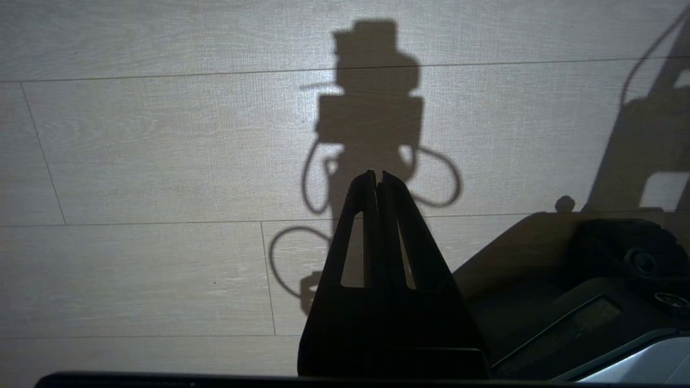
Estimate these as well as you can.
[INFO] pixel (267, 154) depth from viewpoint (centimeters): 45.9
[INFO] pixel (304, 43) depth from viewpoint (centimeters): 41.7
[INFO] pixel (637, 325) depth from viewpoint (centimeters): 26.3
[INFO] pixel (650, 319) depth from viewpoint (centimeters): 26.4
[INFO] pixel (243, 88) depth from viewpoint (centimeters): 43.5
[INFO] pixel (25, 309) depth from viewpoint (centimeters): 55.4
